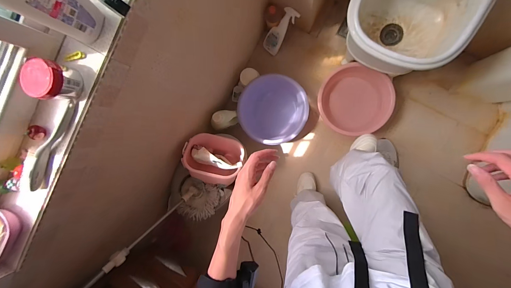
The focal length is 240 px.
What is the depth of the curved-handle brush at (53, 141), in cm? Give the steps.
Opposite edges: (71, 99), (29, 190)
Actual span across the line of sight ≈ 23.7 cm
Apparent span = √((71 - 29)² + (190 - 99)²) = 100 px
Depth = focal length × actual span / apparent span = 240 × 23.7 / 100 = 56.9 cm
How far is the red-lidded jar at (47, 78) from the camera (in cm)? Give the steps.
Opposite edges: (19, 73), (83, 89)
Actual span across the line of sight ≈ 14.6 cm
Apparent span = √((83 - 19)² + (89 - 73)²) = 66 px
Depth = focal length × actual span / apparent span = 240 × 14.6 / 66 = 53.1 cm
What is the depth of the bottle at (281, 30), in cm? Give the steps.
Opposite edges: (293, 9), (267, 51)
Actual span across the line of sight ≈ 26.6 cm
Apparent span = √((293 - 267)² + (51 - 9)²) = 49 px
Depth = focal length × actual span / apparent span = 240 × 26.6 / 49 = 130.3 cm
